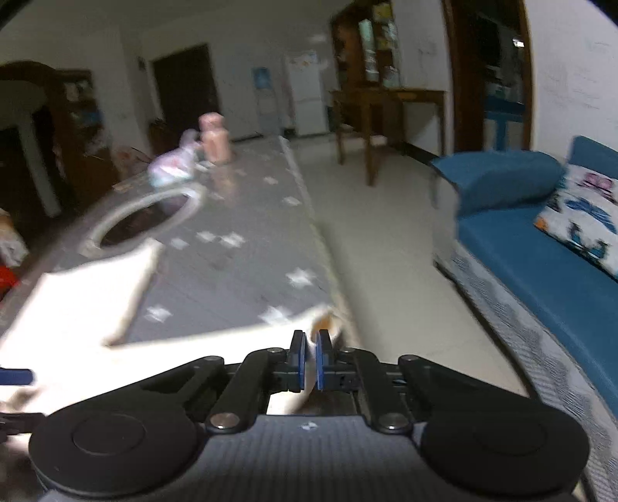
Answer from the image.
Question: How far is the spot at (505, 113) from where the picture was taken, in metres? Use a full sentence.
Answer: Measured from the camera, the spot at (505, 113) is 1.98 metres away.

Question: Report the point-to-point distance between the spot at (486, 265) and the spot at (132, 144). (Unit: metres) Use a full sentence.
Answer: The real-world distance between the spot at (486, 265) and the spot at (132, 144) is approximately 4.40 metres.

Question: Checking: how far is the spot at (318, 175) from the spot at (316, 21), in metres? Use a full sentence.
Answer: distance from the spot at (318, 175) to the spot at (316, 21) is roughly 3.33 metres

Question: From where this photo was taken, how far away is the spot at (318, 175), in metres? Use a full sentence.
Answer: As far as I can tell, the spot at (318, 175) is 2.61 metres from the camera.

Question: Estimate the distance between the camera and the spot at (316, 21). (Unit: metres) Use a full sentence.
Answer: The image puts the spot at (316, 21) at a depth of 3.44 metres.

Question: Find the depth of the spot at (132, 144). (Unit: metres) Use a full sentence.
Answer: The camera is separated from the spot at (132, 144) by 3.32 metres.

